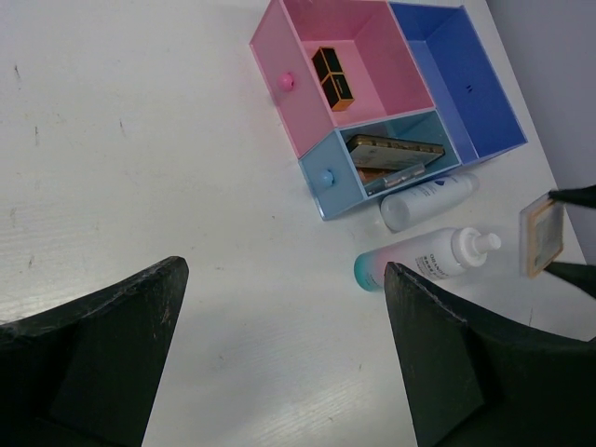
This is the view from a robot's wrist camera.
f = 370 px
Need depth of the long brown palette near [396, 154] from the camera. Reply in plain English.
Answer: From the viewpoint of this photo, the long brown palette near [396, 154] is 40.3 centimetres away.
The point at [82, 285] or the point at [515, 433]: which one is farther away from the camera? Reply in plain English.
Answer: For the point at [82, 285] versus the point at [515, 433], the deeper object is the point at [82, 285].
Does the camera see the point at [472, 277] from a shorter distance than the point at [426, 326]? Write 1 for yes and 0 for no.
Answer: 0
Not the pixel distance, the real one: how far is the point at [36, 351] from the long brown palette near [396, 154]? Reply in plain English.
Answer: The long brown palette near [396, 154] lies at a distance from the point at [36, 351] of about 38.6 centimetres.
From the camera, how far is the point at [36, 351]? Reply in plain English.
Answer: In camera coordinates, the point at [36, 351] has a depth of 6.6 centimetres.
